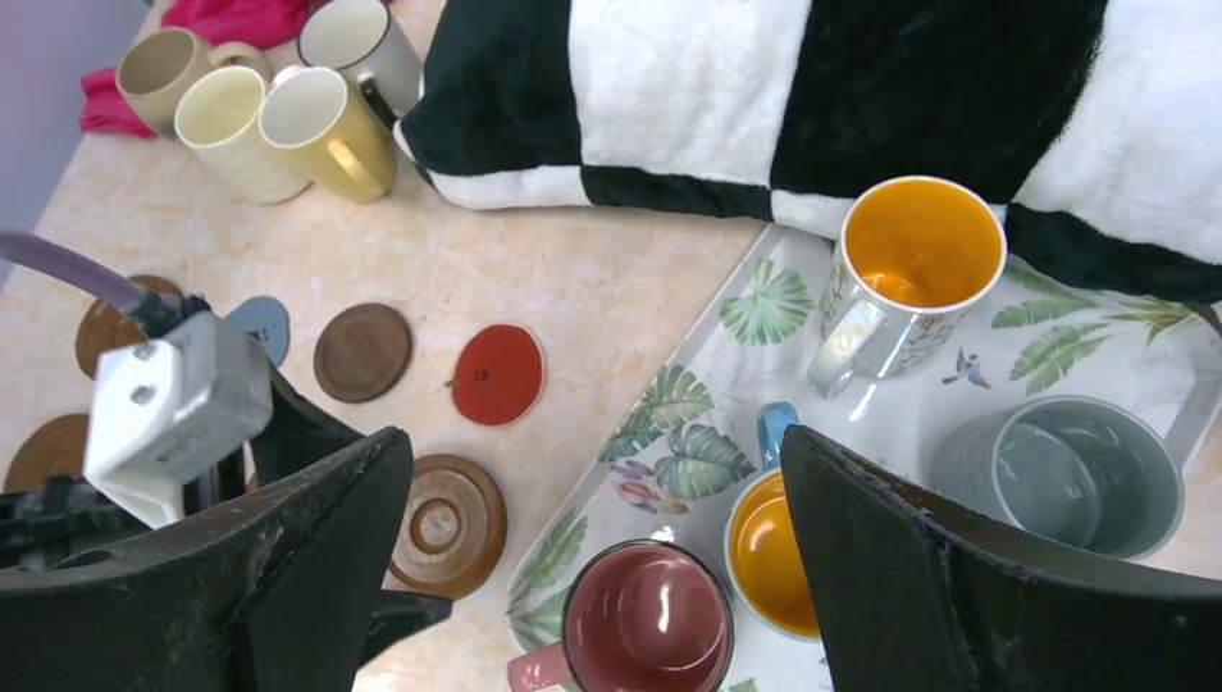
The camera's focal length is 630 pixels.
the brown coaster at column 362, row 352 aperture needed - 89 millimeters
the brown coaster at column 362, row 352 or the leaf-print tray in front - The leaf-print tray
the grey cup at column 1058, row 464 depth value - 395 millimeters
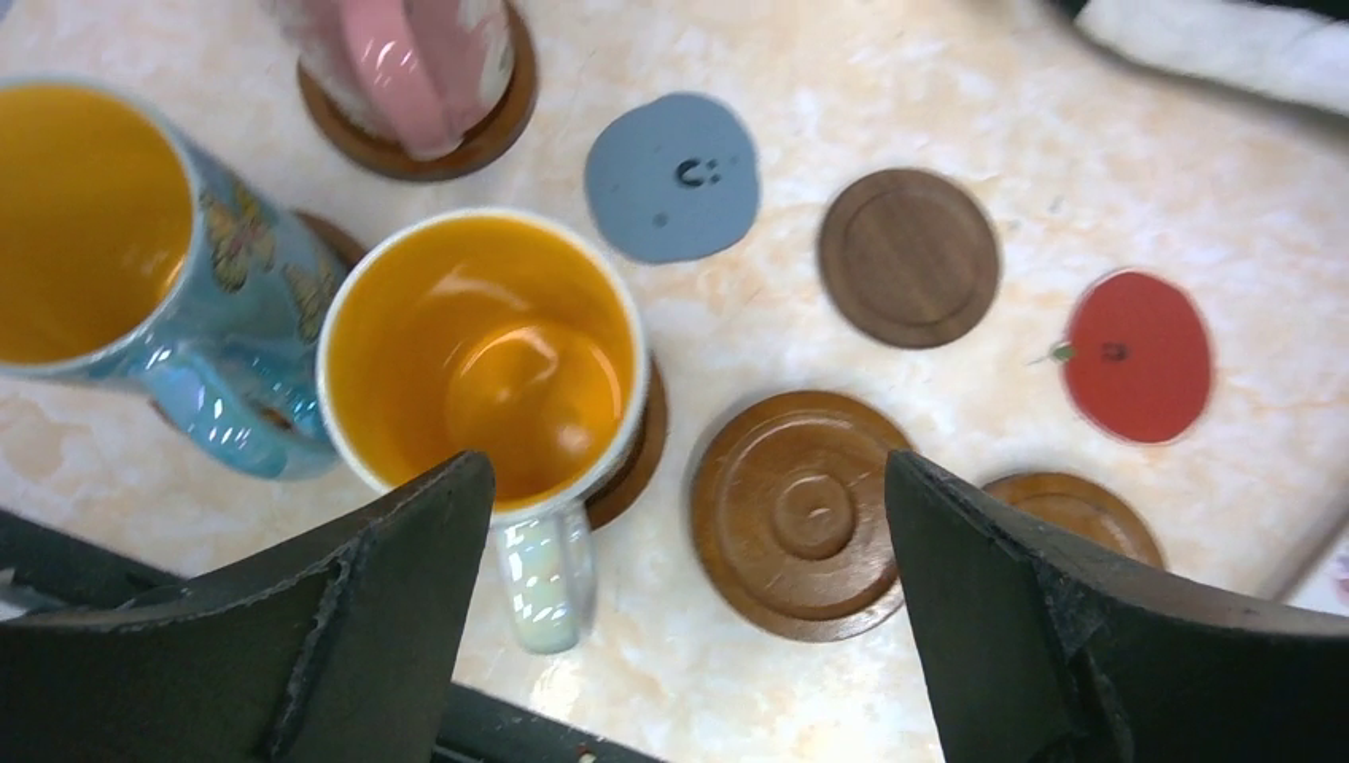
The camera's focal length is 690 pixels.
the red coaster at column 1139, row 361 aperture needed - 78 millimeters
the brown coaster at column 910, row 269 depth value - 328 millimeters
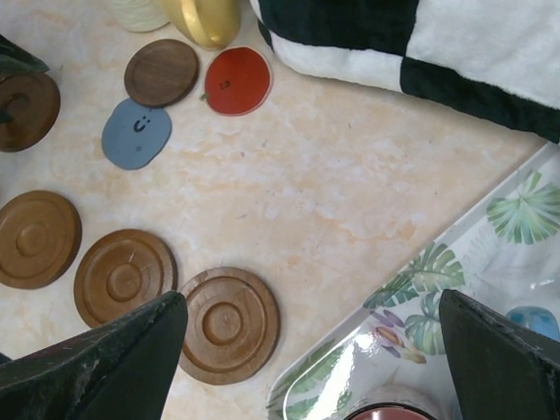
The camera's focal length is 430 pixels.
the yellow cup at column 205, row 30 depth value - 444 millimeters
